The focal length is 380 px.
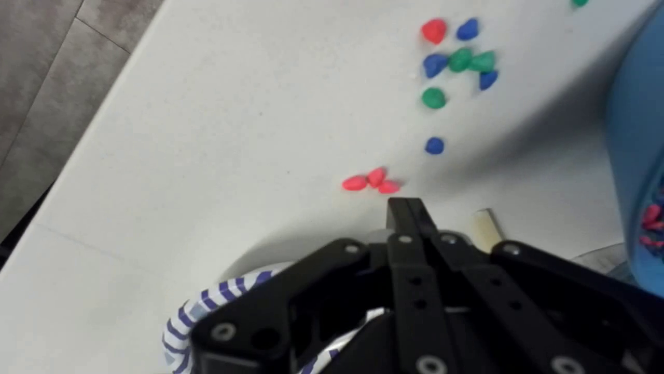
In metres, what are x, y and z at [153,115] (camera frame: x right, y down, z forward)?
(-0.076, -0.031, 0.160)

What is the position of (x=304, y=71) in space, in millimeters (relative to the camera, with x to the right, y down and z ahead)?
(-12, -46, 152)

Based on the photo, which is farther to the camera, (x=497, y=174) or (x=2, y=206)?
(x=2, y=206)

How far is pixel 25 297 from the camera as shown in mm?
227

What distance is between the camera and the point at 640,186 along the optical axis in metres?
0.12

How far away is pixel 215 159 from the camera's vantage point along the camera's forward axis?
0.17 meters

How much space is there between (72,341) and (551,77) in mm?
324

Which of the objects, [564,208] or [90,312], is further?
[90,312]

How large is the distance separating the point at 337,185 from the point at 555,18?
4.42 inches

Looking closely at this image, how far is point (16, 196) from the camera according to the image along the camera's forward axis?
4.053 feet

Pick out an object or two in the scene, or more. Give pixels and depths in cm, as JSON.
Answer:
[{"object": "counter", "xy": [249, 135], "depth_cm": 16.8}, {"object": "lone red sweet", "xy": [434, 30], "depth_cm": 14.2}]

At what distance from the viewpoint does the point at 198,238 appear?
0.674 ft

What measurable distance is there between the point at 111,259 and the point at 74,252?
0.060 ft

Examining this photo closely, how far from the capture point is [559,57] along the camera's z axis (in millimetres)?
153

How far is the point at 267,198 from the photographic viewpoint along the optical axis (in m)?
0.19

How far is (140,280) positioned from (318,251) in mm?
154

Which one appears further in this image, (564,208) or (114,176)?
(564,208)

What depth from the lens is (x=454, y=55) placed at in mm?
150
